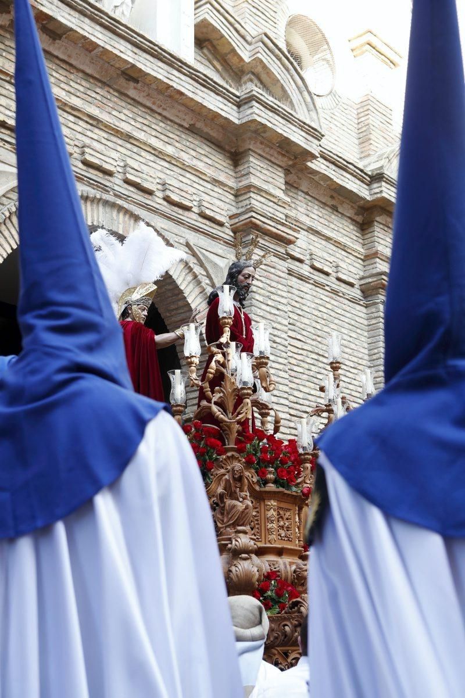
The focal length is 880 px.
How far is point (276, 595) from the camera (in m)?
5.281
